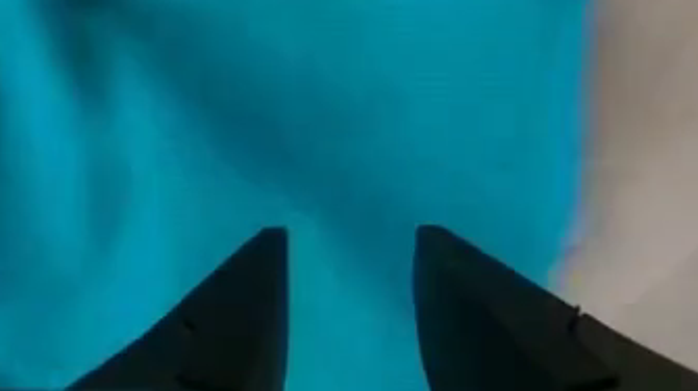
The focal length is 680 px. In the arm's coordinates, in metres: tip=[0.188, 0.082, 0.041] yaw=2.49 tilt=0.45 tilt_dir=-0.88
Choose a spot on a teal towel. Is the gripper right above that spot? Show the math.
Teal towel: at (76, 82)
Going straight down, the gripper lands at: (422, 192)
Offset right in the picture: about -0.084 m
Offset up in the picture: about 0.021 m
Picture right, in the arm's axes = (cos(yaw), sin(yaw)) = (cos(2.49), sin(2.49)) = (-0.795, 0.606)
Picture up, in the arm's axes = (-sin(yaw), cos(yaw)) = (-0.606, -0.795)
Move = offset right * picture right + offset up * picture up = -0.084 * (-0.795, 0.606) + 0.021 * (-0.606, -0.795) = (0.054, -0.068) m
Target = tip + move = (0.188, 0.082) + (0.054, -0.068) = (0.242, 0.014) m
Distance to move = sqrt(0.054^2 + (-0.068)^2) = 0.087 m
Lined up (within 0.02 m)? 0.087 >= 0.02, so no
